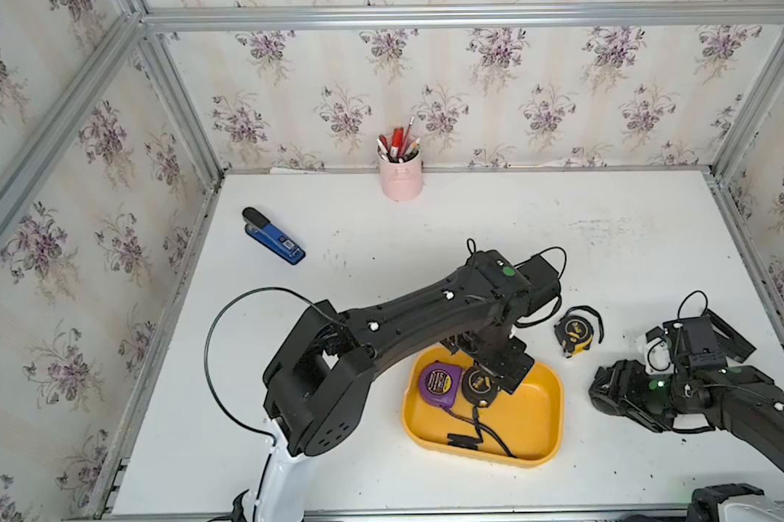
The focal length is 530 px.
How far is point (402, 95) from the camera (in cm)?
112.5
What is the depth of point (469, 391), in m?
0.87
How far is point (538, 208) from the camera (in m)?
1.16
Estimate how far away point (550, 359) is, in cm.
93.6
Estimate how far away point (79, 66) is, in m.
0.83
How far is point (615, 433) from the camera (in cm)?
85.5
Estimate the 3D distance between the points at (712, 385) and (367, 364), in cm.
41.9
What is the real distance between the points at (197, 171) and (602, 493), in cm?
104.3
